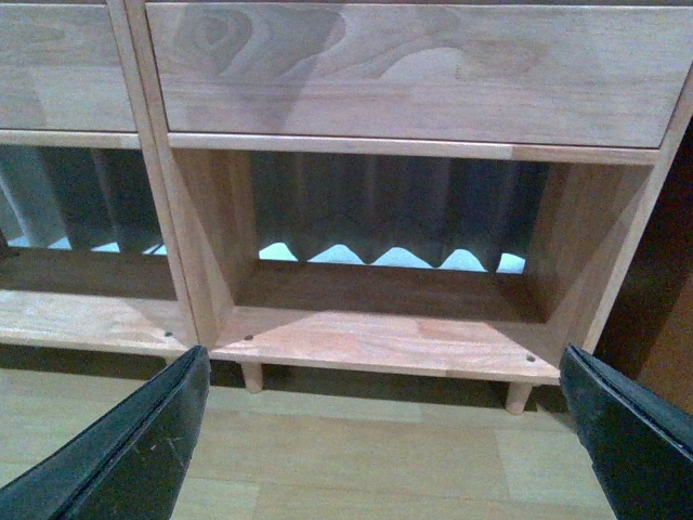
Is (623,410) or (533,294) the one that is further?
(533,294)

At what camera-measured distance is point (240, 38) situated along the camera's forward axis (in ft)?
1.340

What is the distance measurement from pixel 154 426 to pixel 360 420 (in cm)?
68.9

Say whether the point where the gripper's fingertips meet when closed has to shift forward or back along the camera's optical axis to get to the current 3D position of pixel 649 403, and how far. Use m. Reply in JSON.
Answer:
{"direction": "back", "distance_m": 0.023}

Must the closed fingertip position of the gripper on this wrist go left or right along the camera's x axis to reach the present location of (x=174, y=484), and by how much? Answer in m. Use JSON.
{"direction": "left", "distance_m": 0.042}

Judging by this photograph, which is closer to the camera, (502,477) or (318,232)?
(502,477)

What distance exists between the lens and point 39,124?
47.6 centimetres

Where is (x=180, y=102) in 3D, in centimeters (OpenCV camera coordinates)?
(-17.3, -17.0, 44.8)

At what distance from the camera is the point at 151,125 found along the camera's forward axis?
1.525ft

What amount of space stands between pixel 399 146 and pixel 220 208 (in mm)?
319

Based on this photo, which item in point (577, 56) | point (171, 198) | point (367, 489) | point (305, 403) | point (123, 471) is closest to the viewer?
point (123, 471)

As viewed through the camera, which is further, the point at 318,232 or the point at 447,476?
the point at 318,232

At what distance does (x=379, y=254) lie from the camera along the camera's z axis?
34.89 inches

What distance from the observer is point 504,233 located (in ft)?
2.714

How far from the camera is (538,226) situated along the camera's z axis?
0.773 metres

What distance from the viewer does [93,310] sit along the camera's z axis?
78.8cm

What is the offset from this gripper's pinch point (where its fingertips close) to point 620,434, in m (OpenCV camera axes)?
(0.044, 0.010, -0.019)

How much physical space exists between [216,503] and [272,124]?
0.523 metres

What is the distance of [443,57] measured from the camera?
0.399 metres

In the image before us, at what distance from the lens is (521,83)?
1.326ft

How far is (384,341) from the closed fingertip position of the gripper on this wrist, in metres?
0.633

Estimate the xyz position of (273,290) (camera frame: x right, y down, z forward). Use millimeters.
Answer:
(-141, 51, 839)

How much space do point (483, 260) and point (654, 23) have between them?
20.95 inches

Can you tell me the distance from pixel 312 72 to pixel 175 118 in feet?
0.516

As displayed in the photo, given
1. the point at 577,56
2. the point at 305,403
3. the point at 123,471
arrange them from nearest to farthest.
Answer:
the point at 123,471 → the point at 577,56 → the point at 305,403

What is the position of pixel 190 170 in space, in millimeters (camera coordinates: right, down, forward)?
(-191, -115, 525)

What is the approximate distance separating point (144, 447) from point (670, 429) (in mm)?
89
